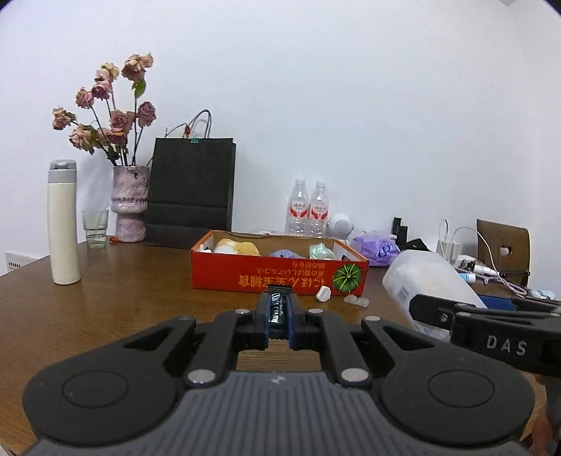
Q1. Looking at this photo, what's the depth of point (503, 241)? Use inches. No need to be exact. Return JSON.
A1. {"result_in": 31}

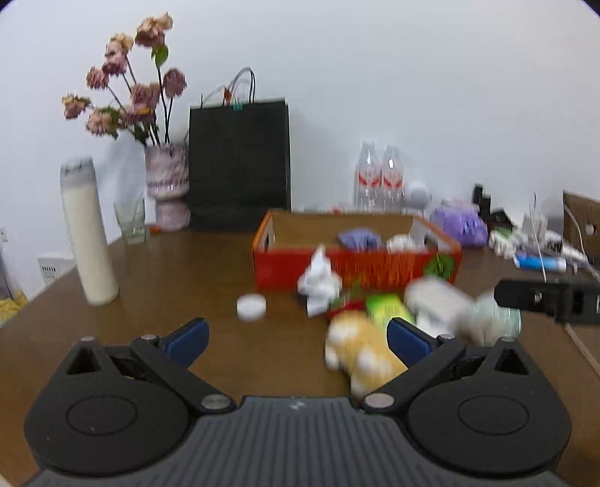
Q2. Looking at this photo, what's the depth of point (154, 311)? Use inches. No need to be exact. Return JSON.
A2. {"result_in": 14}

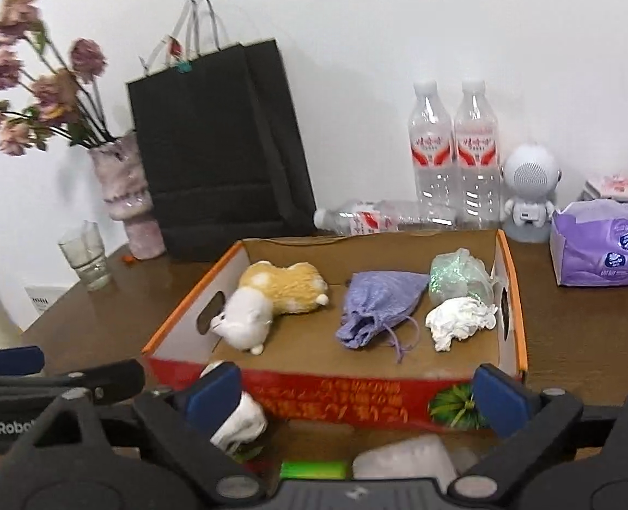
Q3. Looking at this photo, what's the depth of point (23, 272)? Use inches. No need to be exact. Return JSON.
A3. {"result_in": 48}

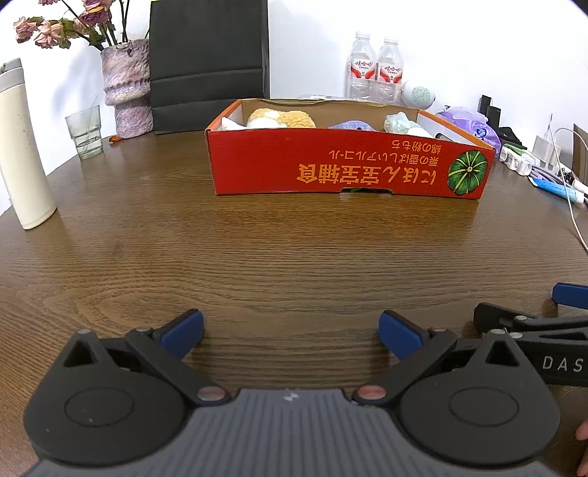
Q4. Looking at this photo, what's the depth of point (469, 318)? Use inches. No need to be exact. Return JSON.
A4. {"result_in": 6}

